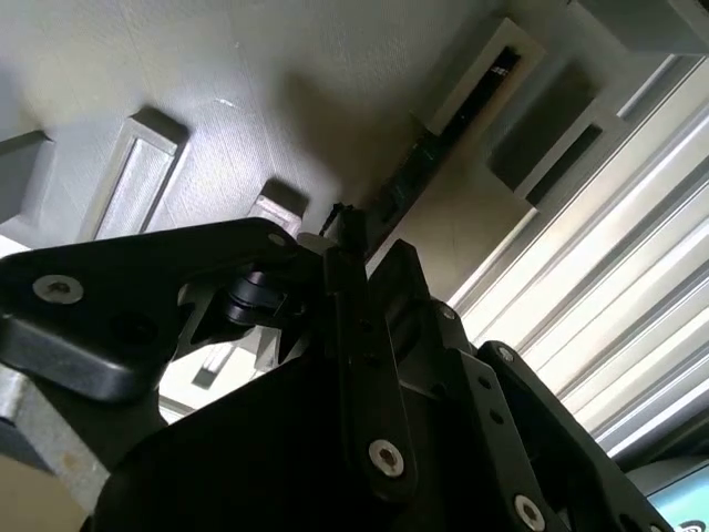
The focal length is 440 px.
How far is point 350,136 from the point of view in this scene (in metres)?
0.152

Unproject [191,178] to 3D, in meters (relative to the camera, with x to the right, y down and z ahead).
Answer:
(-0.058, -0.031, 0.156)

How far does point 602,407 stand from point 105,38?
0.272m

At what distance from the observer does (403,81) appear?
14.4 cm

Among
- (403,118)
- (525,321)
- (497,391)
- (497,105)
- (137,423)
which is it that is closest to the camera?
(137,423)

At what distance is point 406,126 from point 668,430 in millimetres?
229

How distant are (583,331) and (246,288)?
0.172 meters

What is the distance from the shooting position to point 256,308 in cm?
10.2

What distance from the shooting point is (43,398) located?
6.2cm

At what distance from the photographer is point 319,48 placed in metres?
0.138

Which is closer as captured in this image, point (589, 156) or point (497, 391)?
point (497, 391)

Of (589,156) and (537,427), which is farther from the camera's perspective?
(589,156)

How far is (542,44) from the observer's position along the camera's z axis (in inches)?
5.50

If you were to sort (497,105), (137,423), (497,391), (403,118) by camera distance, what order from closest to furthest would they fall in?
(137,423) → (497,391) → (497,105) → (403,118)

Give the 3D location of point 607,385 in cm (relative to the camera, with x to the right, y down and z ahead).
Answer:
(13.0, 6.2, 22.3)

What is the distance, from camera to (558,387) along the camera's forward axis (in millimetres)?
222

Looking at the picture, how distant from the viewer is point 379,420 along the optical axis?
6.8 centimetres

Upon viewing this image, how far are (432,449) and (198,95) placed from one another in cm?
12.8

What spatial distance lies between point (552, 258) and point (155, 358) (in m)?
0.166

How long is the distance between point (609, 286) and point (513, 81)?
115 millimetres

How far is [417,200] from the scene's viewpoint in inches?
6.06

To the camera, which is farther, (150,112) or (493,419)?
(150,112)

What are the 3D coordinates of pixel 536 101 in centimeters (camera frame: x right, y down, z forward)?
(6.2, -5.6, 14.8)
